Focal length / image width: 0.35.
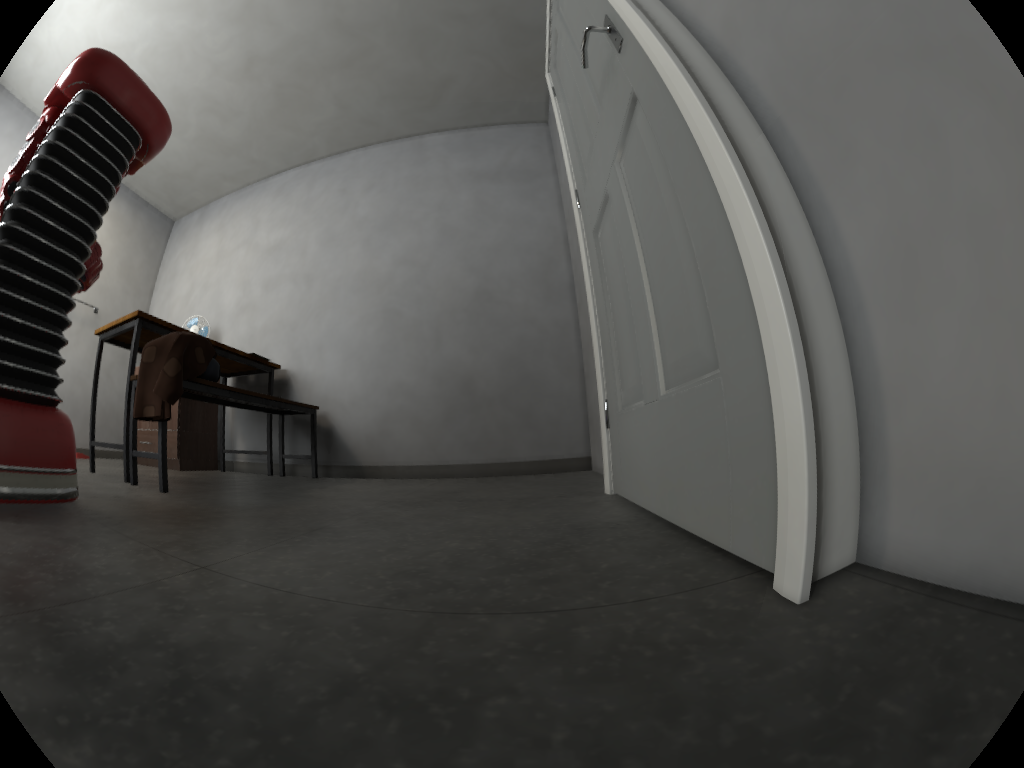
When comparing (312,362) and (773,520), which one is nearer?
(773,520)

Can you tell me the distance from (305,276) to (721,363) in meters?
2.705

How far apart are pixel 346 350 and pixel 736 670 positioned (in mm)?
2387

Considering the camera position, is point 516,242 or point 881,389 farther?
point 516,242

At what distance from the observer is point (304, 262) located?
2300 mm

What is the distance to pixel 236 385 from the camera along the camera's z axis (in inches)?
85.29

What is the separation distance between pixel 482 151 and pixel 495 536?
2.740 meters

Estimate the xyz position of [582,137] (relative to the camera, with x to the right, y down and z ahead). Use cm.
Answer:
(23.9, -83.7, 100.8)

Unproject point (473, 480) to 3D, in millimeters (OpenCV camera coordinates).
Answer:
(-200, 502, 1821)

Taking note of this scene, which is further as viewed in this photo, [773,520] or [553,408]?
[553,408]

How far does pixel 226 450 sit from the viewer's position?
198.0cm

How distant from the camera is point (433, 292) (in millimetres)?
2197

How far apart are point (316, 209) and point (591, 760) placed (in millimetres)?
3230

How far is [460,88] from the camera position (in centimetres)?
202.3

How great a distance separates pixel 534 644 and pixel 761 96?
70.0 cm

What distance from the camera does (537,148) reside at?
2377 millimetres

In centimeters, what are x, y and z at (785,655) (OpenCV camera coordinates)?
(19.5, 19.4, 15.0)

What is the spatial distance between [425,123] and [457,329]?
1.841 meters

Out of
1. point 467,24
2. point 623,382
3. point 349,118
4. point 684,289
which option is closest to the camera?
point 684,289

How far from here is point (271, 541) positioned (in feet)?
1.722

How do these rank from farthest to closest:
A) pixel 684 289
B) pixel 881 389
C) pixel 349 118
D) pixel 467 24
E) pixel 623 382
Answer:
pixel 349 118
pixel 467 24
pixel 623 382
pixel 684 289
pixel 881 389

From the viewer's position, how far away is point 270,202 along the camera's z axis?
244.9cm

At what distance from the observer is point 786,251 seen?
292 mm
